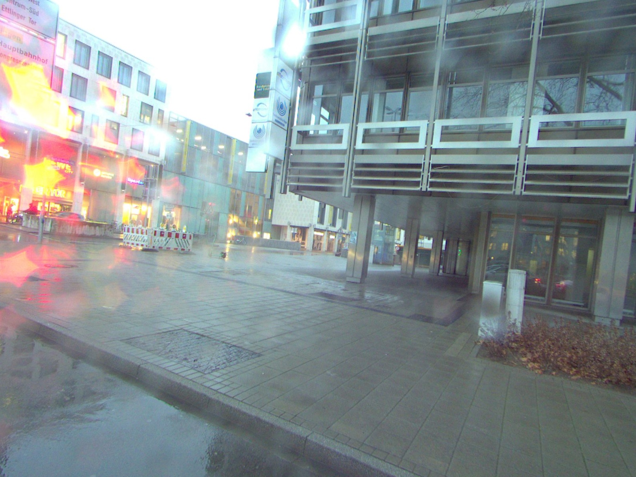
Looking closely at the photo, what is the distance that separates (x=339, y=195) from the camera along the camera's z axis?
1514cm

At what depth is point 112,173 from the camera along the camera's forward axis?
5089 centimetres

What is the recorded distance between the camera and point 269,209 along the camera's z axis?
7896cm

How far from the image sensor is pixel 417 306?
10.4 metres

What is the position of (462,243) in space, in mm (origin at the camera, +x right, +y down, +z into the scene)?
(12543, 438, 34359)

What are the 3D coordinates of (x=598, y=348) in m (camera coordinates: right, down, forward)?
(4.07, 1.53, 5.76)

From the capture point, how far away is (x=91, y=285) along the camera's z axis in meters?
8.19

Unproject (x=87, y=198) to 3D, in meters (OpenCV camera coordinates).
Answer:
(-29.59, -4.98, 49.77)

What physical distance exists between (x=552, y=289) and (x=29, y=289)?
589 inches

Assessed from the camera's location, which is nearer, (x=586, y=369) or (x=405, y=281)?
(x=586, y=369)

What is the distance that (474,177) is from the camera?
12195mm

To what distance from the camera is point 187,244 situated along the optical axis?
797 inches

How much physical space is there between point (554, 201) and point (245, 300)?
895cm

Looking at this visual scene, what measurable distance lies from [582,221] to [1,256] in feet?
60.3

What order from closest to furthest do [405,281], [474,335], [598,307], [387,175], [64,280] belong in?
1. [474,335]
2. [64,280]
3. [598,307]
4. [387,175]
5. [405,281]

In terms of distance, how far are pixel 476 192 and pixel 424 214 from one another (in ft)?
23.2

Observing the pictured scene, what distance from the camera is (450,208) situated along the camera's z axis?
1517 centimetres

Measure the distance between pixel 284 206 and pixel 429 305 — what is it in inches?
2724

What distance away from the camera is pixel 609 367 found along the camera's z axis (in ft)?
17.1

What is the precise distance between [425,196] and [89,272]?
10.0m

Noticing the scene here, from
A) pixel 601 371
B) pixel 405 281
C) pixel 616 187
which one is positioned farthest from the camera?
pixel 405 281

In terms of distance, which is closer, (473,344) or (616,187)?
(473,344)

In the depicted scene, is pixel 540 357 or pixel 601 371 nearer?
pixel 601 371
